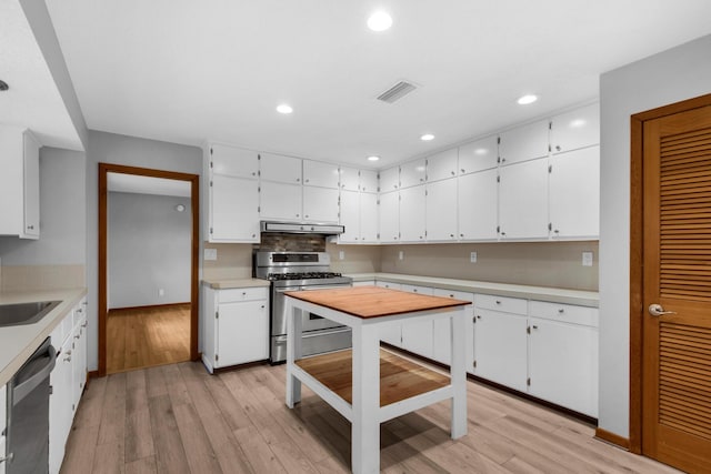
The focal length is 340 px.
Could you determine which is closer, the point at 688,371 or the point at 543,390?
the point at 688,371

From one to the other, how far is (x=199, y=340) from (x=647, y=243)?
13.6ft

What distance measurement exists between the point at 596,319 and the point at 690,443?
78cm

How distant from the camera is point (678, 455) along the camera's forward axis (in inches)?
77.3

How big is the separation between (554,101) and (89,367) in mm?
4797

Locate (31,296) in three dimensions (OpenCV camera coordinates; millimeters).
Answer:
(-2374, 440, 2504)

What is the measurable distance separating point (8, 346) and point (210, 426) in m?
1.51

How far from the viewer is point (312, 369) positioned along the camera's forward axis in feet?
8.41

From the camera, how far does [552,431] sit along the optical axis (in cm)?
237

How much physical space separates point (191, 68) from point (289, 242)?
259 cm

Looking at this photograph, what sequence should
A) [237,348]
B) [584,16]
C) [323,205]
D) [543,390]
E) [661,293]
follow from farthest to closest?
1. [323,205]
2. [237,348]
3. [543,390]
4. [661,293]
5. [584,16]

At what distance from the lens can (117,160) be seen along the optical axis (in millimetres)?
3482

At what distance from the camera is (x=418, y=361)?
12.6 feet

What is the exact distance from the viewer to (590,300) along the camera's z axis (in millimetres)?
2432

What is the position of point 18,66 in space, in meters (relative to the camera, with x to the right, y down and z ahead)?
(-1.58, -0.80, 1.60)

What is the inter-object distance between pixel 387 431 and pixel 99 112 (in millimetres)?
3458

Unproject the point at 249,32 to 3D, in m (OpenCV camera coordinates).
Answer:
(-0.57, -1.10, 1.84)

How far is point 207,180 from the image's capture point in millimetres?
3738

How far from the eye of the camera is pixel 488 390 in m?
3.07

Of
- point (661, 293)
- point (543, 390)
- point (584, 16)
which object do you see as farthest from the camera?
point (543, 390)

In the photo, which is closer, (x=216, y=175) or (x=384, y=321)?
(x=384, y=321)

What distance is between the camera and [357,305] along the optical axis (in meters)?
2.17

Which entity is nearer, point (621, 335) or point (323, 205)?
point (621, 335)
